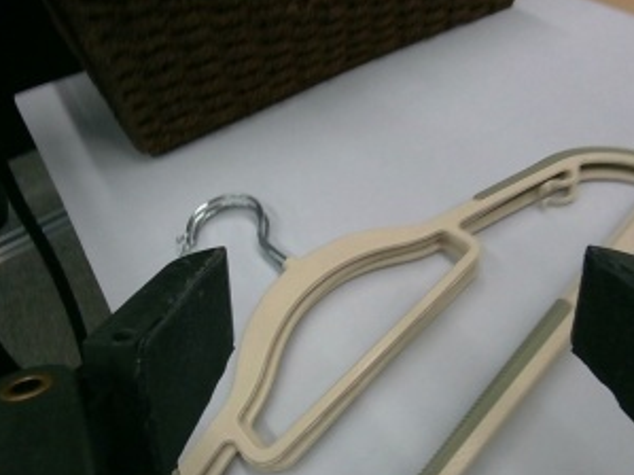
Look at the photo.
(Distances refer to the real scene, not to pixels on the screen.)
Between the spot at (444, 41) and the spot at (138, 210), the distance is 0.296 metres.
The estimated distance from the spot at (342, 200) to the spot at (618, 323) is 0.223 metres.
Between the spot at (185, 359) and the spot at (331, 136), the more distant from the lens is the spot at (331, 136).
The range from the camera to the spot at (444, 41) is 0.408 metres.
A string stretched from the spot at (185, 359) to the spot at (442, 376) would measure 0.161 metres.
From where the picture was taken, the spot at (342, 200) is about 0.297 metres away.
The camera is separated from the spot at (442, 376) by 0.213 metres.
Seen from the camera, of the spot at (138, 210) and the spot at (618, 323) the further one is the spot at (138, 210).
